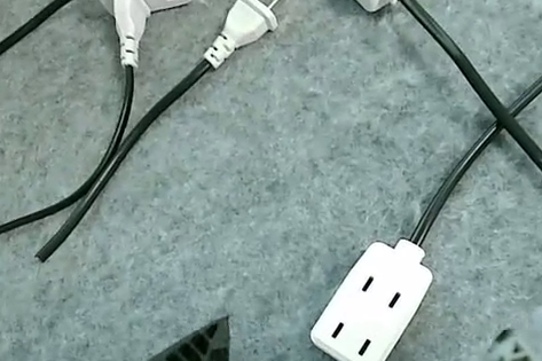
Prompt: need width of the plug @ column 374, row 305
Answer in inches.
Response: 1.2

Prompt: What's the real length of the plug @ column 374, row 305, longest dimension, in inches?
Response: 2.2

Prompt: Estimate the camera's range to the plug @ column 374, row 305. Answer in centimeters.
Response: 20.1

